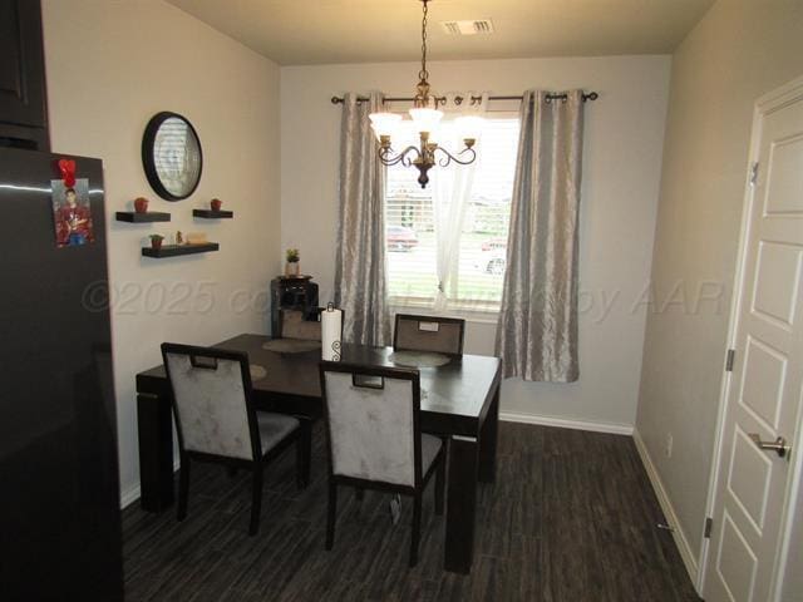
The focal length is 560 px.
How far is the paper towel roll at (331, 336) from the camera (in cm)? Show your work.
Edge pixels: (331, 304), (331, 361)
True span ≈ 31.0 cm
Span in the image = 361 − 304 = 57 px
Distance = focal length × true span / span in the image = 560 × 31.0 / 57 = 304.6 cm
